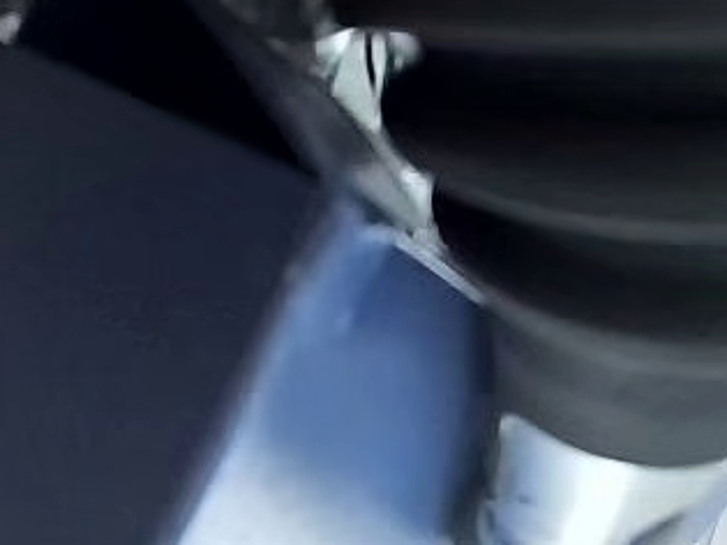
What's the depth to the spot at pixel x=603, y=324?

5.1cm

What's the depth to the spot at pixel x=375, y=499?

6.8cm

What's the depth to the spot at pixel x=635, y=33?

4.3cm

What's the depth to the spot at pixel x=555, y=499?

6.7cm

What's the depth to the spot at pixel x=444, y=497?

7.6cm

